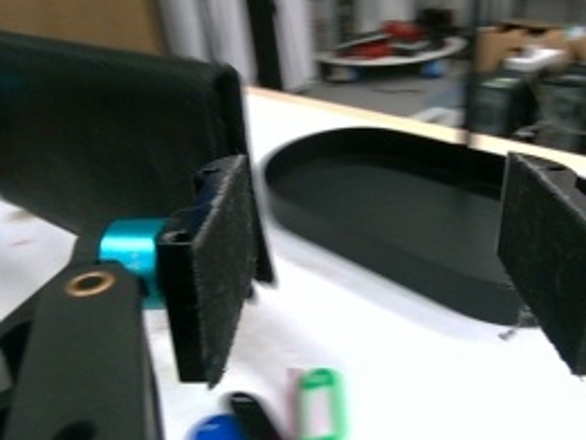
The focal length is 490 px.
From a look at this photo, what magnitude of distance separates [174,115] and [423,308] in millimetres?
191

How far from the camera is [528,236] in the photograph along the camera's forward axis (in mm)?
101

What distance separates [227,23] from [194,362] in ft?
5.966

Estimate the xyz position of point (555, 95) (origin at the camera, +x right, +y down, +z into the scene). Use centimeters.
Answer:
(87.3, -41.4, 153.7)

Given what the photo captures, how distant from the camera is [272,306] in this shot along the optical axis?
309mm

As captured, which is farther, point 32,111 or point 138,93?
point 32,111

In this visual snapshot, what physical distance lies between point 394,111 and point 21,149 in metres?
2.393

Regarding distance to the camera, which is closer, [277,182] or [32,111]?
[32,111]

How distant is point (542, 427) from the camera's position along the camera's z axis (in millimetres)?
211

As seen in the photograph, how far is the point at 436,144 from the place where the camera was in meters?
0.424

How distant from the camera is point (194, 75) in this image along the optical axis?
0.156 meters

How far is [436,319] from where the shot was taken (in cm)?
27.8

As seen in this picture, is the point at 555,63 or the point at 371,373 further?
the point at 555,63

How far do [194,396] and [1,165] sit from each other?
0.508 ft

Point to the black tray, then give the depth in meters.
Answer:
[403,218], 0.374 meters

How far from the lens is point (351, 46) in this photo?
3.028 m

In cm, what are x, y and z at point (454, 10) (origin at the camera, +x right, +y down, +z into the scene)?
(102.6, -132.9, 298.9)

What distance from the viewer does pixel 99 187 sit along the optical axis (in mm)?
217
